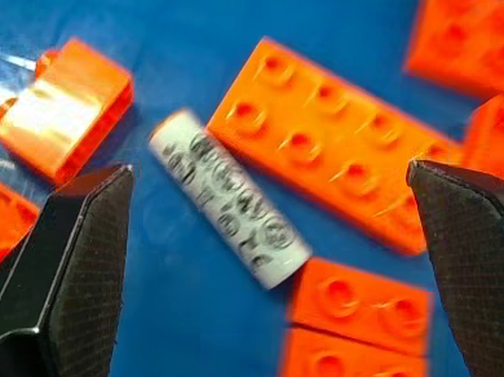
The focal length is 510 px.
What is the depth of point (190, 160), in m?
0.124
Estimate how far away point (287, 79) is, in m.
0.133
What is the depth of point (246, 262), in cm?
12.2
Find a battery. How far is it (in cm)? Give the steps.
Location: (229, 199)
Endpoints: (165, 121), (292, 274)
Size in the image = √((292 − 165)² + (274 − 121)²) = 199 px
Actual size ≈ 4.7 cm
Depth = focal length × actual size / size in the image = 510 × 4.7 / 199 = 12.0 cm
